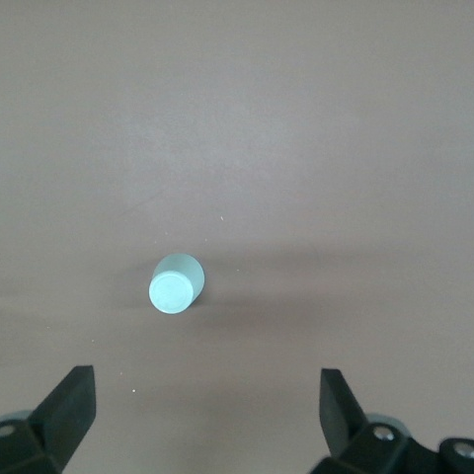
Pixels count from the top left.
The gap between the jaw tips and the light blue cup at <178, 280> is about 323 millimeters.
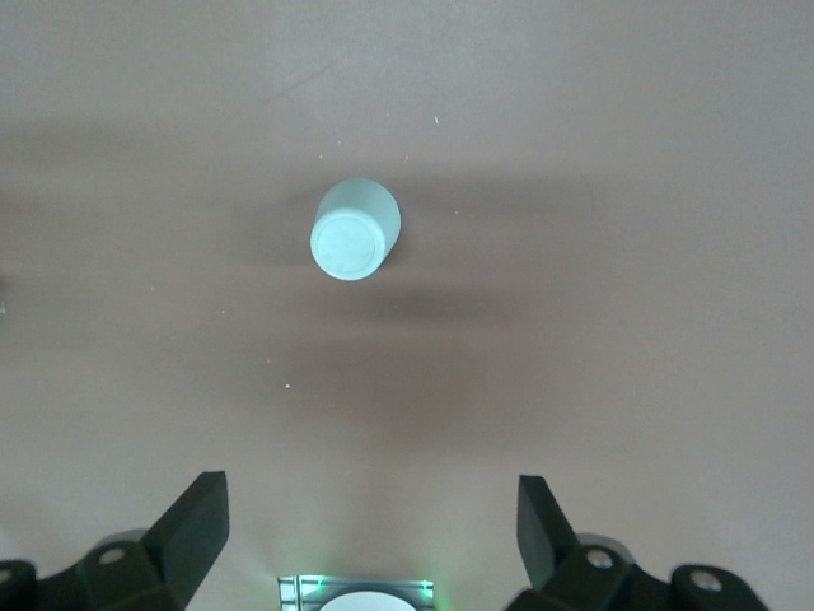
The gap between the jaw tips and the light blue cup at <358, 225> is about 230 millimeters.
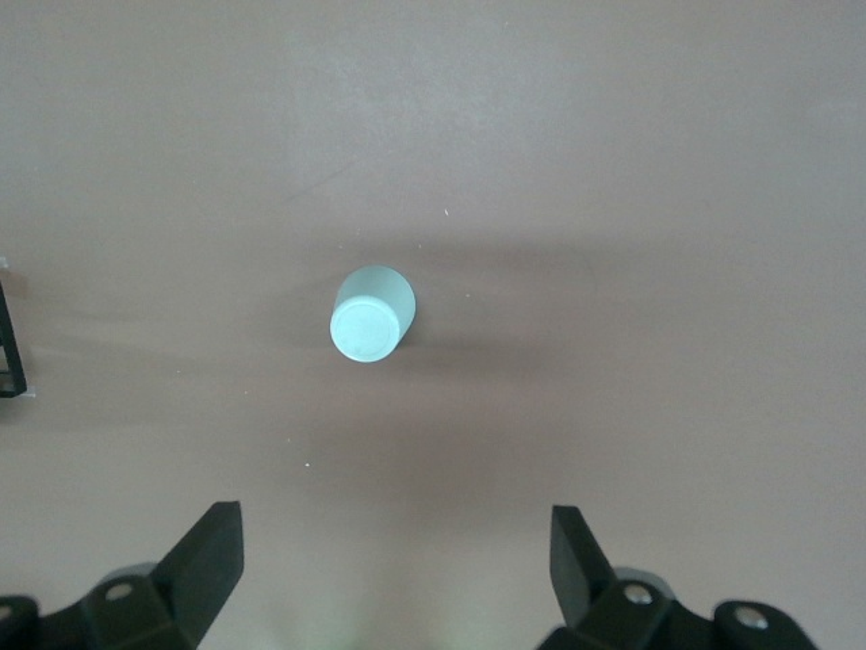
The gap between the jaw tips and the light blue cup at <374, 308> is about 264 millimeters.
